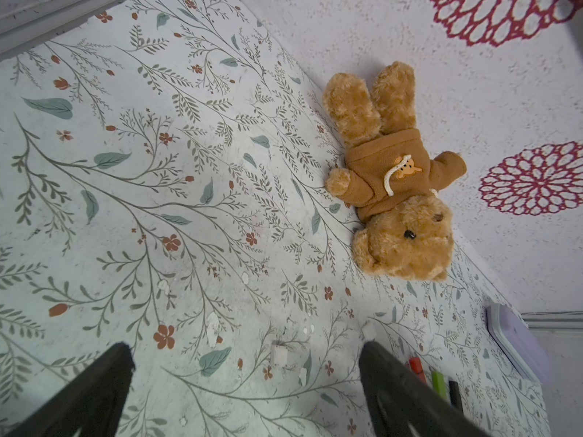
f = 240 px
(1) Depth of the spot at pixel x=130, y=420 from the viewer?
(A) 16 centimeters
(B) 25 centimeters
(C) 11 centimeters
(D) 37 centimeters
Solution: A
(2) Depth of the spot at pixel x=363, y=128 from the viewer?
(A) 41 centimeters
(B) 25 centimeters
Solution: A
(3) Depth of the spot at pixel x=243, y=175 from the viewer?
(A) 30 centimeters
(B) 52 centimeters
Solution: A
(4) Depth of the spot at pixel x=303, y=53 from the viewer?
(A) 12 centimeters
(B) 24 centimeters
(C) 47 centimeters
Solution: C
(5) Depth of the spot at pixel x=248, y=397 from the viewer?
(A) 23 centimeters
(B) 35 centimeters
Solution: A
